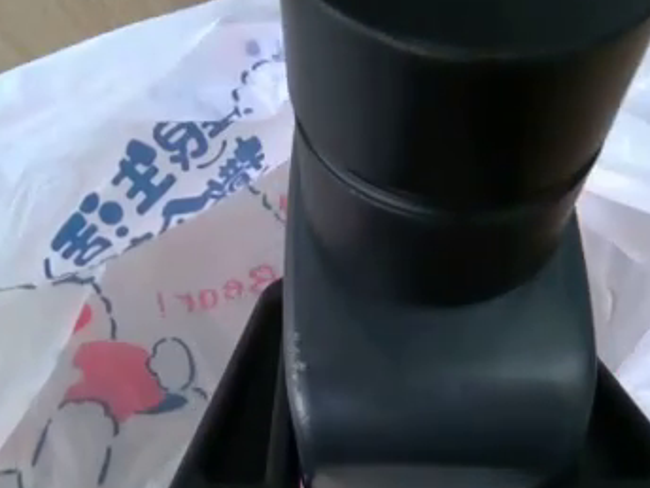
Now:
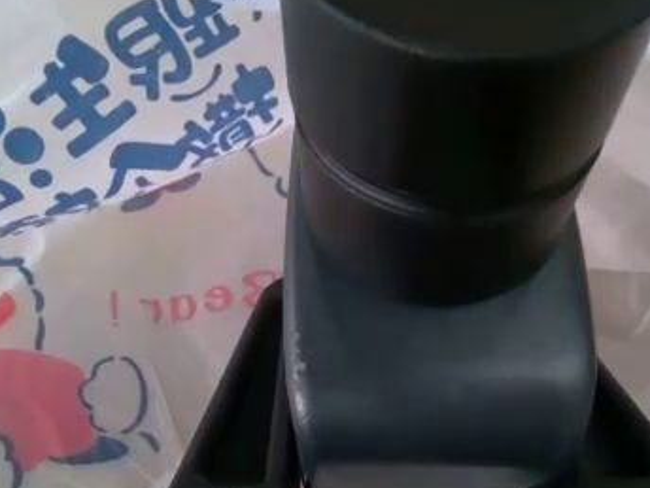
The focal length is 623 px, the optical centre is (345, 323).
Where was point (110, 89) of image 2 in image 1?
[159, 168]
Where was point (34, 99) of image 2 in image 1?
[114, 183]
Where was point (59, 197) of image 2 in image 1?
[132, 240]
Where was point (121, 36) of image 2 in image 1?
[163, 133]
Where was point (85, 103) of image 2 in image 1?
[145, 179]
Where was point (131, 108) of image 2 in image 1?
[172, 178]
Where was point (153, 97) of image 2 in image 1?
[186, 168]
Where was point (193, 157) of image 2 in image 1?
[212, 201]
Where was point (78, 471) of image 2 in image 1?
[156, 418]
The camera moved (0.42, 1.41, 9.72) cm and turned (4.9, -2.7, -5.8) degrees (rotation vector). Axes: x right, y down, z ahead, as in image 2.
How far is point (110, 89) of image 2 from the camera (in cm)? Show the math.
Match in image 1: (159, 168)
Lens distortion: small
Without the rotation = (159, 168) rotated by (-4.9, 2.7, 5.8) degrees = (207, 209)
Disparity in y = 209 - 89 = 120 px
Pixels from centre = 209 - 323 = -114 px
Depth = (focal length * move down - pixels from centre * move ahead) / disparity = (623 * 1.41 - (-114) * 9.72) / 120 = (878.43 - (-1108.08)) / 120 = 1986.51 / 120 = 16.6 cm
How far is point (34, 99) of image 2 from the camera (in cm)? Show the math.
Match in image 1: (114, 183)
Lens distortion: small
Without the rotation = (114, 183) rotated by (-4.9, 2.7, 5.8) degrees = (162, 219)
Disparity in x = 162 - 34 = 128 px
Pixels from centre = 162 - 345 = -183 px
Depth = (focal length * move right - pixels from centre * move ahead) / disparity = (623 * 0.42 - (-183) * 9.72) / 128 = (261.66 - (-1778.76)) / 128 = 2040.42 / 128 = 15.9 cm
